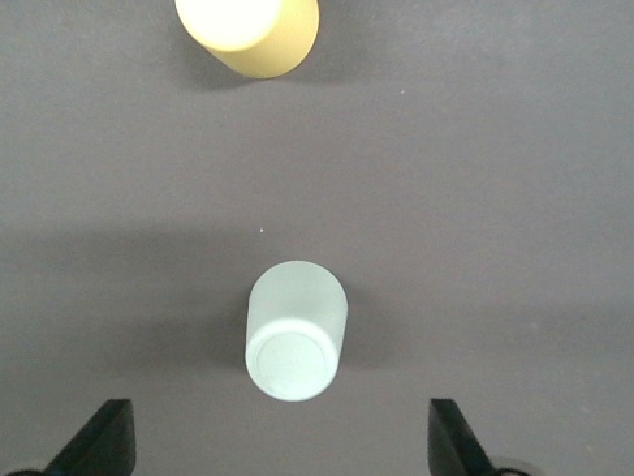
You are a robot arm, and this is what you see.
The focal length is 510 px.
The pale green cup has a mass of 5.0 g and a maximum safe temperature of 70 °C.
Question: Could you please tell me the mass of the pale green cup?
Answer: 5.0 g

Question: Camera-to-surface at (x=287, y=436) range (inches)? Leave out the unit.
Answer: 16.4

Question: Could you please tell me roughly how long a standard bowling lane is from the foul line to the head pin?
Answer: A standard bowling lane is about 18.3 metres (60 feet) from the foul line to the head pin.

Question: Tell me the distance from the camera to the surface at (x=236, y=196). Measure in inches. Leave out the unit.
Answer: 14.4

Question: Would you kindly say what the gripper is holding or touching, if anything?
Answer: The gripper doesn't appear to be holding or touching anything.

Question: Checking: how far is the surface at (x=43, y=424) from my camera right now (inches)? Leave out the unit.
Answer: 16.3

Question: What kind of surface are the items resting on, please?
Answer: A plain grey surface

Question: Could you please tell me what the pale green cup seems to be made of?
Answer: Probably plastic

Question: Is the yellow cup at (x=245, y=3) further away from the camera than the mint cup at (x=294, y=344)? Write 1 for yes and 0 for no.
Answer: 0

